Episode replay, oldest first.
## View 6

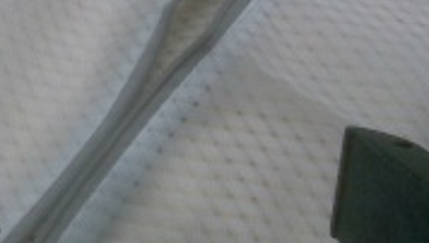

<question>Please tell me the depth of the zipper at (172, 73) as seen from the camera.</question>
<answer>Approximately 0.175 meters.</answer>
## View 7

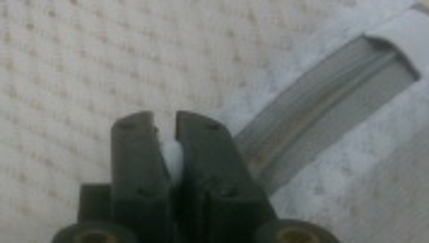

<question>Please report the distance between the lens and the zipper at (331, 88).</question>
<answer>Approximately 0.118 meters.</answer>
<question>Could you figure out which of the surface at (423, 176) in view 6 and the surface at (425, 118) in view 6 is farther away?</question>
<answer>The surface at (425, 118) in view 6.</answer>
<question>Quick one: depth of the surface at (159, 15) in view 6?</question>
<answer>Approximately 0.187 meters.</answer>
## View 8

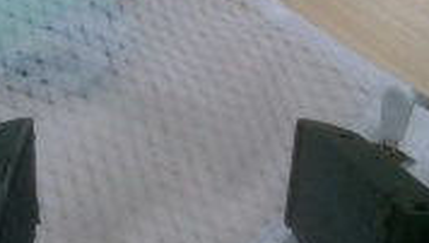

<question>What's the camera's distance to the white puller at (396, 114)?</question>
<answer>Approximately 0.202 meters.</answer>
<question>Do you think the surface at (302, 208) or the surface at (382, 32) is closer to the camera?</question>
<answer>The surface at (302, 208).</answer>
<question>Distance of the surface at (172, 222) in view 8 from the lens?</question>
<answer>Approximately 0.173 meters.</answer>
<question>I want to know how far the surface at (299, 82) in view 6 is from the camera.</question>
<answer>Approximately 0.176 meters.</answer>
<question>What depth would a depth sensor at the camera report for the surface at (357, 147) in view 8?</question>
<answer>Approximately 0.094 meters.</answer>
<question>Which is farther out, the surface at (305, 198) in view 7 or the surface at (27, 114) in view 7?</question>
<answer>The surface at (27, 114) in view 7.</answer>
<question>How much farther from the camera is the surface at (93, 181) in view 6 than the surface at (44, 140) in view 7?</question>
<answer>0.029 meters.</answer>
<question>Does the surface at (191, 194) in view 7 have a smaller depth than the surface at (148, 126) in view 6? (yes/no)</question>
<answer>Yes.</answer>
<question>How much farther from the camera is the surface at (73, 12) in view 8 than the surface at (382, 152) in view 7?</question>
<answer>0.083 meters.</answer>
